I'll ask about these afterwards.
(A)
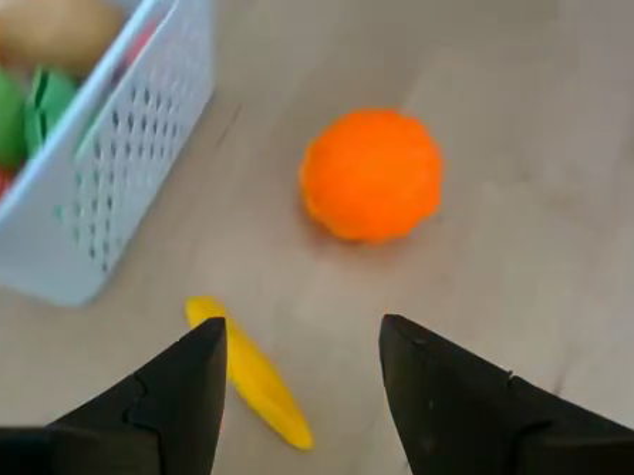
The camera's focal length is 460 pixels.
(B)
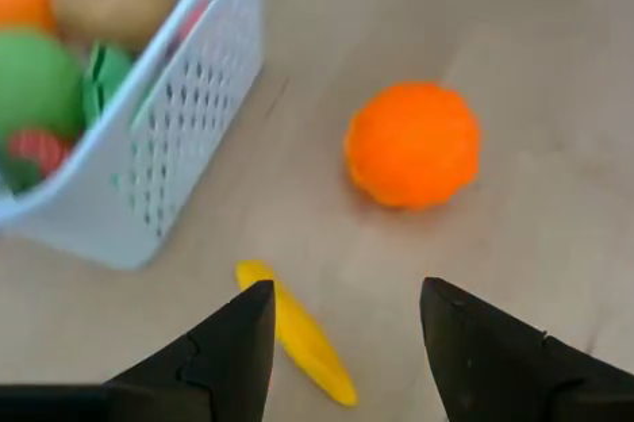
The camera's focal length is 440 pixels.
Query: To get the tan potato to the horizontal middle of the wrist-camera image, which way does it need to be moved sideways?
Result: right
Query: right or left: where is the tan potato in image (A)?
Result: left
